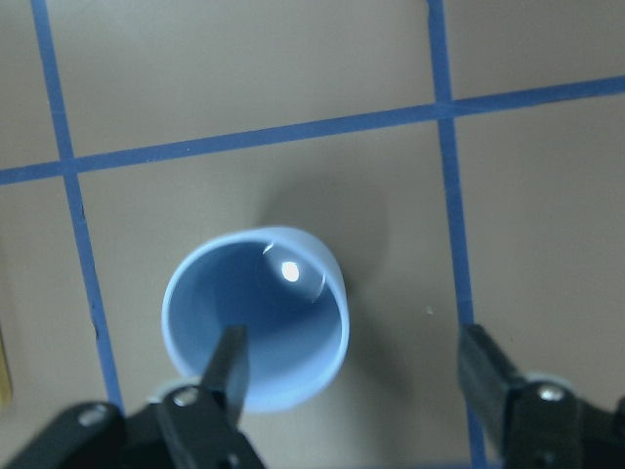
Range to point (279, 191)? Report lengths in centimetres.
Point (279, 191) sits about 28.8 cm away.
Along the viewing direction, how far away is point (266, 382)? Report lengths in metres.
Close to 0.214 m.
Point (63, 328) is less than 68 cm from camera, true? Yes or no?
Yes.
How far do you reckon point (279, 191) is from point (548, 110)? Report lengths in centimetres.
I'd say 16.8 cm.
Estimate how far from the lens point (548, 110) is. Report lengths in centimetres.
27.0 cm.
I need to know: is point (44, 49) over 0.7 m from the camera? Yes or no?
No.
